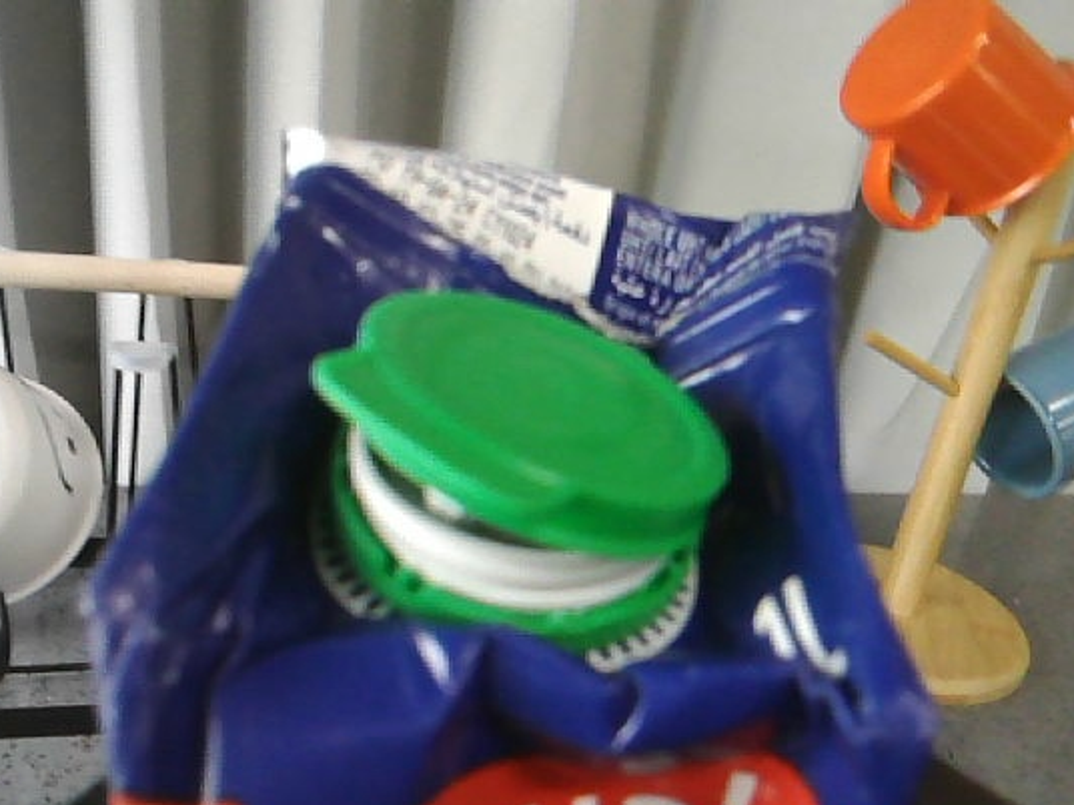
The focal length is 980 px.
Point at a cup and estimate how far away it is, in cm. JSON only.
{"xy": [964, 109], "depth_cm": 37.2}
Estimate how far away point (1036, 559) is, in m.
0.62
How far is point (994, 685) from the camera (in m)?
0.48
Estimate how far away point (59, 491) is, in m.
0.34
